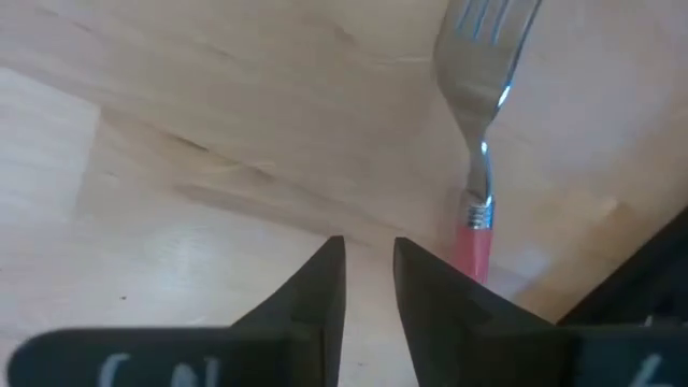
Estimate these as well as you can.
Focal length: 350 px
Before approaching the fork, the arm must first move 1.1 inches right and 2.6 inches up.
